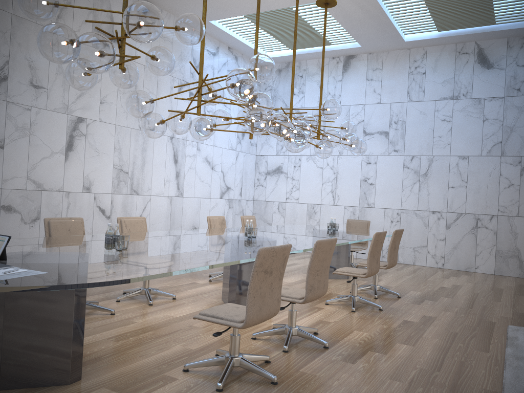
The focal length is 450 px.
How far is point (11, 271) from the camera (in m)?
2.534
